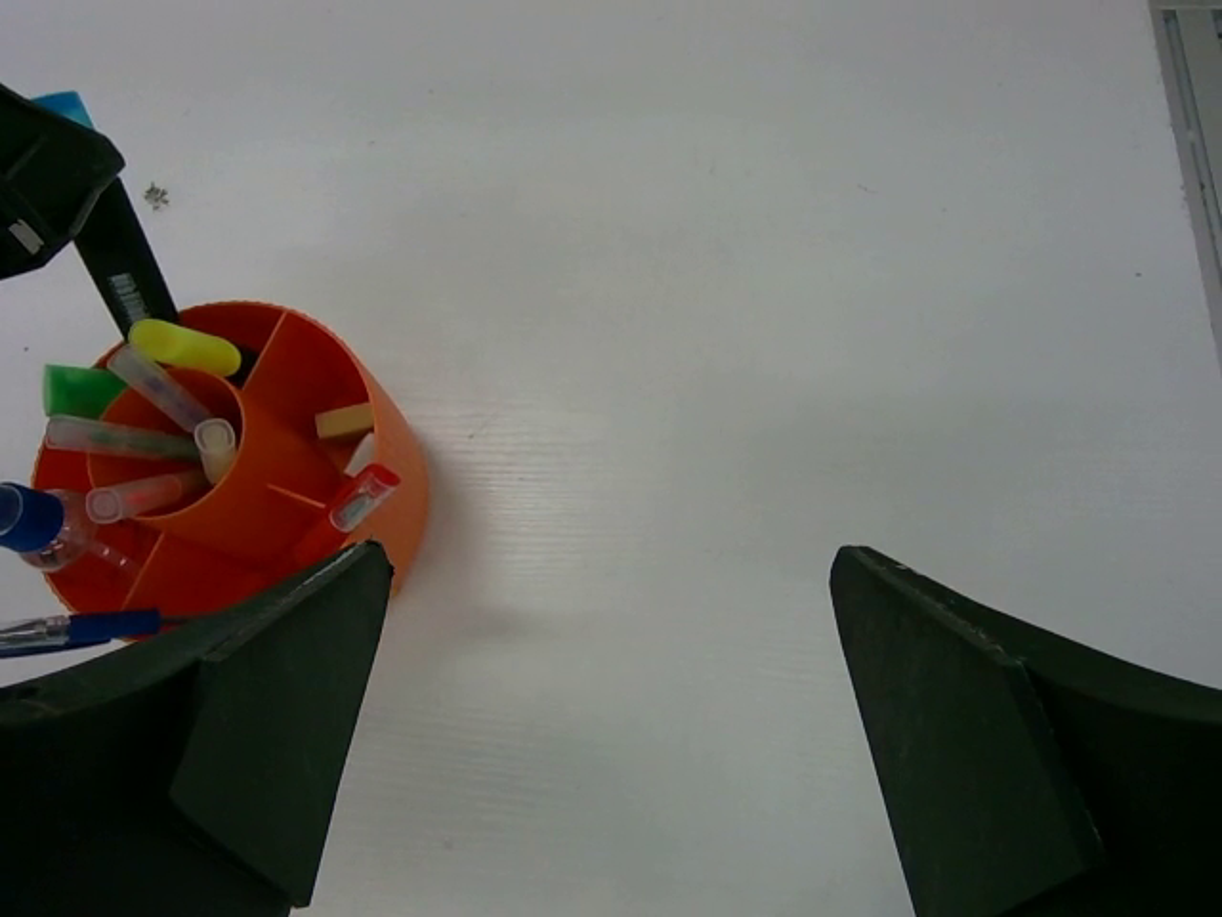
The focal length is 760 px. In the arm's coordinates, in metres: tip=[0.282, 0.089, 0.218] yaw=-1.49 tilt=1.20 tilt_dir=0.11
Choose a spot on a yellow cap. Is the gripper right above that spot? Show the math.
Yellow cap: at (163, 342)
Where the gripper would land: (641, 655)
Offset right in the picture ≈ -0.175 m
Offset up in the picture ≈ 0.103 m
Picture right, in the arm's axes = (cos(yaw), sin(yaw)) = (cos(-1.49), sin(-1.49)) = (0.081, -0.997)
Picture up, in the arm's axes = (-sin(yaw), cos(yaw)) = (0.997, 0.081)
Move = offset right · picture right + offset up · picture up = -0.175 · (0.081, -0.997) + 0.103 · (0.997, 0.081) = (0.089, 0.183) m
New position = tip + move = (0.282, 0.089) + (0.089, 0.183) = (0.371, 0.272) m
Distance to move = √(0.089² + 0.183²) = 0.203 m
Lined up (within 0.02 m)? 0.203 ≥ 0.02, so no
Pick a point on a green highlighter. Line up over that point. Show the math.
Green highlighter: at (73, 390)
Where the gripper would land: (641, 655)
Offset right in the picture ≈ -0.233 m
Offset up in the picture ≈ 0.098 m
Picture right, in the arm's axes = (cos(yaw), sin(yaw)) = (cos(-1.49), sin(-1.49)) = (0.081, -0.997)
Picture up, in the arm's axes = (-sin(yaw), cos(yaw)) = (0.997, 0.081)
Move = offset right · picture right + offset up · picture up = -0.233 · (0.081, -0.997) + 0.098 · (0.997, 0.081) = (0.079, 0.240) m
New position = tip + move = (0.282, 0.089) + (0.079, 0.240) = (0.361, 0.329) m
Distance to move = √(0.079² + 0.240²) = 0.253 m
Lined up to begin with (within 0.02 m)? 0.253 ≥ 0.02, so no
